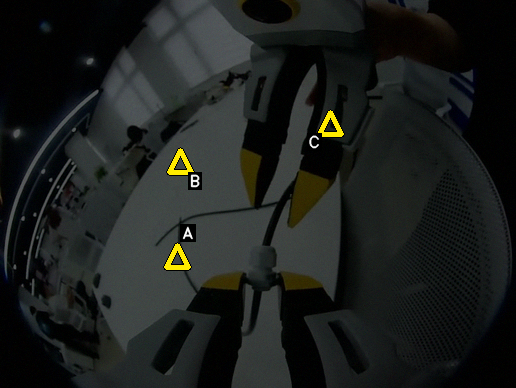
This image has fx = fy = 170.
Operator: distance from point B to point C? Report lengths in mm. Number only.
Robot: 836
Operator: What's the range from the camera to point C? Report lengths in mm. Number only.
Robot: 78
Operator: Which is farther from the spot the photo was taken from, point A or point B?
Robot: point B
